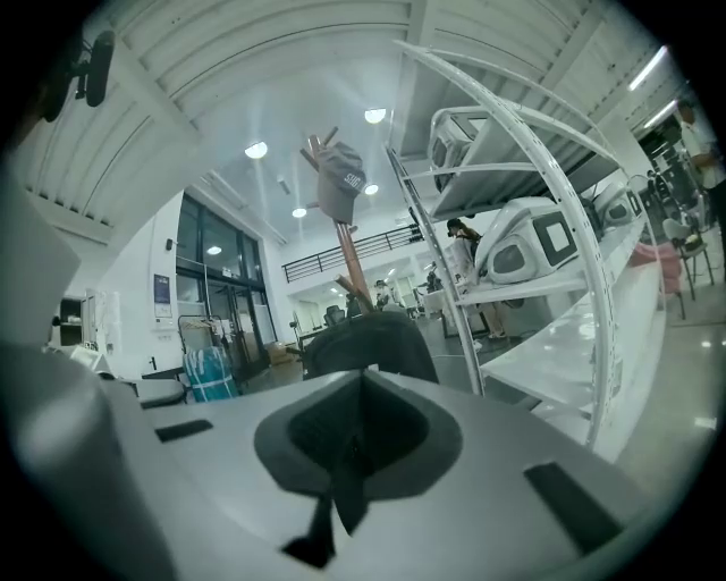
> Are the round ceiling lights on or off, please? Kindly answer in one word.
On
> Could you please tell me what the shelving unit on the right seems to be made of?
It seems to be made of white-painted metal.
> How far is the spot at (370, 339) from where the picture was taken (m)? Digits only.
0.31
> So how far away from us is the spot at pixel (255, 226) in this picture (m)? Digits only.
5.05
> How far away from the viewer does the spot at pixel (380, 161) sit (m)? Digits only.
4.07
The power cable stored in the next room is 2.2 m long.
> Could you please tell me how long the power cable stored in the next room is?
2.2 m long
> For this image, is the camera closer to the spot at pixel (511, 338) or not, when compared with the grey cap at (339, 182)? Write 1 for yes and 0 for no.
0
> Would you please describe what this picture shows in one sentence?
A fisheye view of a bright, high-ceilinged indoor space shows a cap hanging on a wooden stand, white shelves holding white and grey devices, tall dark-framed windows and a few people in the background.
